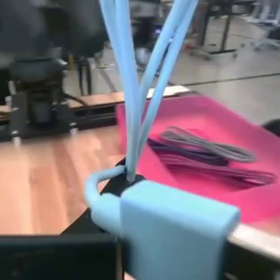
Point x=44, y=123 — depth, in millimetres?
I'd say 463 mm.

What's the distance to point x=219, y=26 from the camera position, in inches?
About 201.9 in.

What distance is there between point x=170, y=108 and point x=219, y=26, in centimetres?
Roughly 528.0 cm.

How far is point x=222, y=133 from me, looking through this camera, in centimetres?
47.9 cm.

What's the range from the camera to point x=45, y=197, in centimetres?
Somewhere near 33.0 cm.

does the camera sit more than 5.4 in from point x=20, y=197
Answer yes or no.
yes

